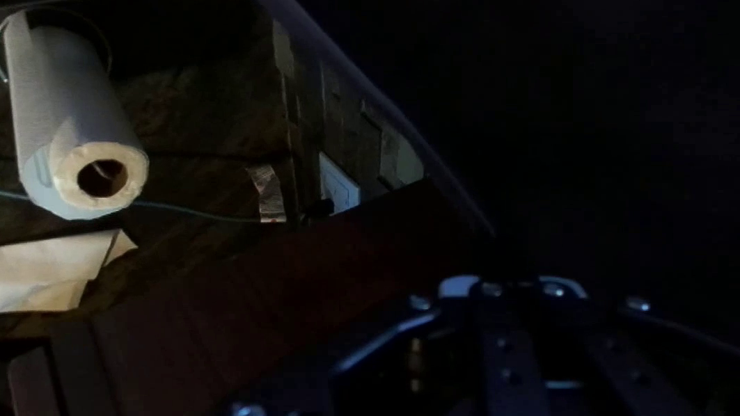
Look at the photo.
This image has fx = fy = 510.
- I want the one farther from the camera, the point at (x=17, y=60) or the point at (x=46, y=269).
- The point at (x=46, y=269)
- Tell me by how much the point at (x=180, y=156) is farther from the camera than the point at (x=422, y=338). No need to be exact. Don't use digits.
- Seventy-four centimetres
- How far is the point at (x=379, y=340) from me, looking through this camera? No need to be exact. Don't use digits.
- Eleven centimetres
